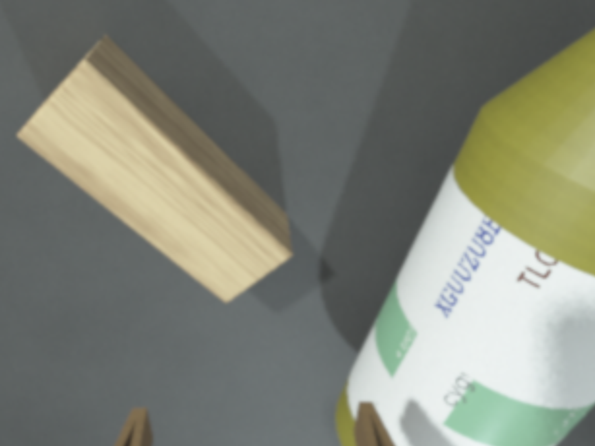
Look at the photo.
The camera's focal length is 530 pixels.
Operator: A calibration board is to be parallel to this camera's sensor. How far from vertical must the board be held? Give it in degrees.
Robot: around 58°
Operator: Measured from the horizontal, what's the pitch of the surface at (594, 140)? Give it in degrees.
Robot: around 57°
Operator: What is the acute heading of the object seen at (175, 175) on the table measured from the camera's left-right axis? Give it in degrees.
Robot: around 51°
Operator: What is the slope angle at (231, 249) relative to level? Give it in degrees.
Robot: around 0°
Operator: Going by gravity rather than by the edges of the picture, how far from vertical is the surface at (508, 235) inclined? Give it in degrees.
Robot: around 35°
